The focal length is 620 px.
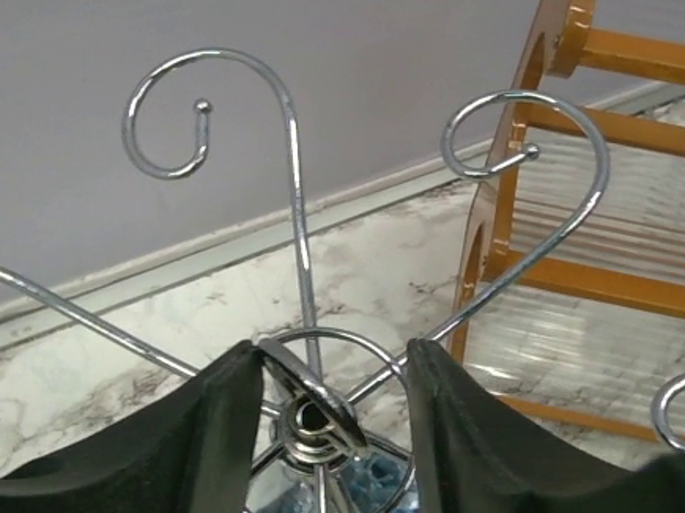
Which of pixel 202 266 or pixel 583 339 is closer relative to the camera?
pixel 583 339

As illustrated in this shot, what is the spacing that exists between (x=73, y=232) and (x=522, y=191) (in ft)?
1.300

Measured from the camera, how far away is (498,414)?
0.094 metres

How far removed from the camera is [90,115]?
1.352ft

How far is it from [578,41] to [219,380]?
0.745ft

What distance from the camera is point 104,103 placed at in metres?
0.408

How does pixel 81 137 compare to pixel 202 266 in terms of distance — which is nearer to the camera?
pixel 81 137

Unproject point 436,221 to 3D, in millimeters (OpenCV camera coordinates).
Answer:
(88, -33, 571)

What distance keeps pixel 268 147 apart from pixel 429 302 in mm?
188

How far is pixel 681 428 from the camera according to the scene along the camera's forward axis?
1.564ft

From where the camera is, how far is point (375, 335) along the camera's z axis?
0.517 meters

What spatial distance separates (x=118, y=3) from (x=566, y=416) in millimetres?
409

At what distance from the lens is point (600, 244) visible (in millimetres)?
558

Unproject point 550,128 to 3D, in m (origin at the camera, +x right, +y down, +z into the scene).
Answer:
(0.144, -0.089, 0.424)

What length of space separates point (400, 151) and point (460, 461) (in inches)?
20.76

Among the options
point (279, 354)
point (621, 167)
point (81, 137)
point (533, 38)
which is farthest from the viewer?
point (621, 167)

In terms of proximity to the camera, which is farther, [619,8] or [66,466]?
[619,8]

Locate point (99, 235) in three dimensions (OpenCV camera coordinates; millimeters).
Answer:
(-198, -17, 512)

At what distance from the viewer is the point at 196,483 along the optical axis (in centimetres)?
8.3

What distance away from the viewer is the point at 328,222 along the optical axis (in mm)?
573

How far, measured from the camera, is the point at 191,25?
15.23 inches

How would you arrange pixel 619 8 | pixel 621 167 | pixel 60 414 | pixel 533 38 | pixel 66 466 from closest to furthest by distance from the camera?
pixel 66 466
pixel 619 8
pixel 533 38
pixel 60 414
pixel 621 167

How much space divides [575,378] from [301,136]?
0.988ft
